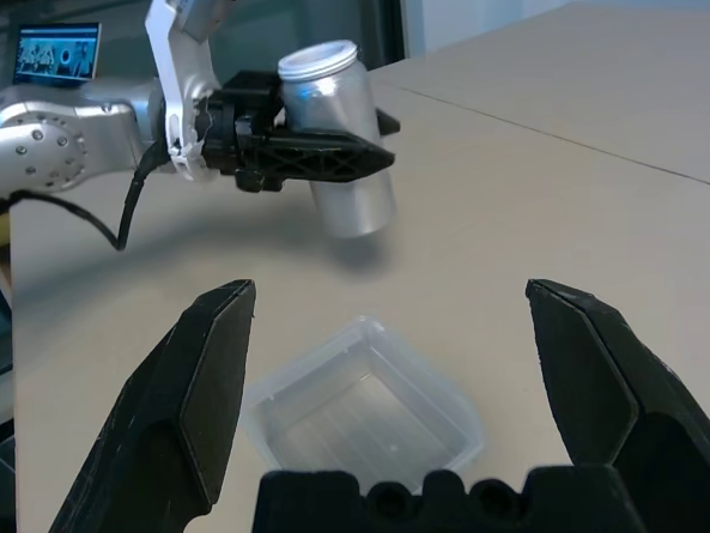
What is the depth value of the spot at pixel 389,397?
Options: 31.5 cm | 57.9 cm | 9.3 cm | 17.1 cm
31.5 cm
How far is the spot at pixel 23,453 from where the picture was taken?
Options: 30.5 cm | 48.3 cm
30.5 cm
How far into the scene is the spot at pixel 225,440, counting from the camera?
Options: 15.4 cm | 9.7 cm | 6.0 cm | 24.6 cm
9.7 cm
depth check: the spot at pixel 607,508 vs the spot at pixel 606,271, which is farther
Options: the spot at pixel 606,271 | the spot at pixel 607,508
the spot at pixel 606,271
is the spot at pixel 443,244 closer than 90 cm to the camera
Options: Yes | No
Yes
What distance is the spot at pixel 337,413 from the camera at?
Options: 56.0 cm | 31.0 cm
31.0 cm
